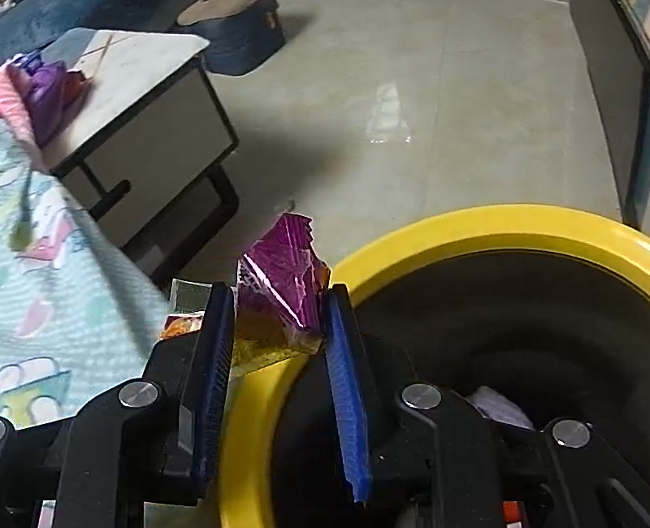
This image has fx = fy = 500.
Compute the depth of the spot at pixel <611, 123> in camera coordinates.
0.777 m
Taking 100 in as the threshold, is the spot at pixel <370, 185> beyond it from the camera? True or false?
false
